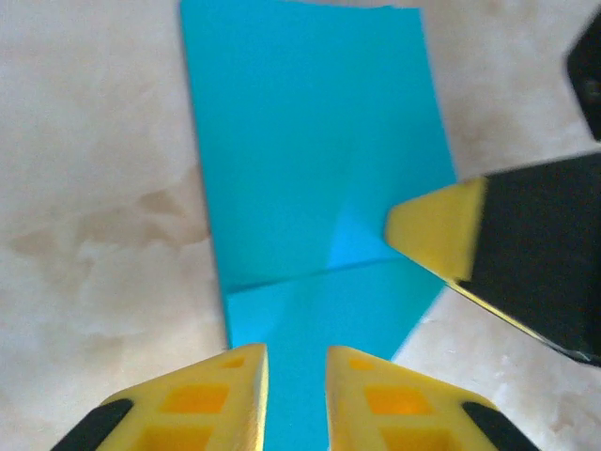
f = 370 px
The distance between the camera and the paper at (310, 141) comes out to 5.8 inches.
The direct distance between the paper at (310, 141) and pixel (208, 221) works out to 2.0 inches.
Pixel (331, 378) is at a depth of 3.4 inches.
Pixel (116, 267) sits 4.5 inches from the camera.
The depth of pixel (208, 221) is 5.2 inches.
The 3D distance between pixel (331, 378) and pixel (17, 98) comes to 4.4 inches.
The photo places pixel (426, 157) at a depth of 6.7 inches.
